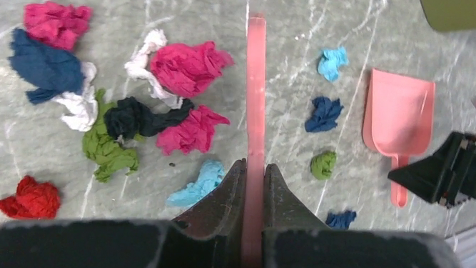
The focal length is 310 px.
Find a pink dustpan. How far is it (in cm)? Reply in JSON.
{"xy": [399, 108], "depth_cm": 50.8}
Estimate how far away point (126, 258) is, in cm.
3.2
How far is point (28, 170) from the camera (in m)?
0.264
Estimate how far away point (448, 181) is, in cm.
39.1
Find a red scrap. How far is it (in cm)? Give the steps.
Pixel: (33, 204)
Endpoints: (6, 197), (59, 197)
Size in the image = 59 − 6 = 53 px
Real size ≈ 4.3 cm
Depth = focal length × real size ÷ size in the image = 310 × 4.3 ÷ 53 = 25.2 cm
